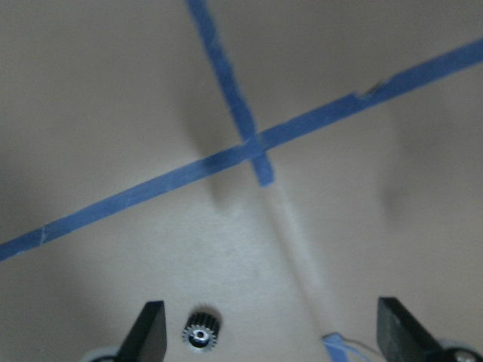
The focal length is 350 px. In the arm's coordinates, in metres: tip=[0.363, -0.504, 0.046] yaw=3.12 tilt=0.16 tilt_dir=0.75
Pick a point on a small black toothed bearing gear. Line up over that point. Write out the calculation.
Small black toothed bearing gear: at (201, 328)
Spot straight below the gripper: (272, 263)
Offset right in the picture ≈ -0.043 m
Offset up in the picture ≈ -0.043 m
Picture right, in the arm's axes = (cos(yaw), sin(yaw)) = (cos(3.12), sin(3.12)) = (-1.000, 0.022)
Picture up, in the arm's axes = (-sin(yaw), cos(yaw)) = (-0.022, -1.000)
Move = offset right · picture right + offset up · picture up = -0.043 · (-1.000, 0.022) + (-0.043) · (-0.022, -1.000) = (0.044, 0.042) m
Goal = tip + move = (0.363, -0.504) + (0.044, 0.042) = (0.407, -0.462) m
Distance to move = √(0.044² + 0.042²) = 0.061 m
Lined up before the move (within 0.02 m)? 0.061 ≥ 0.02, so no
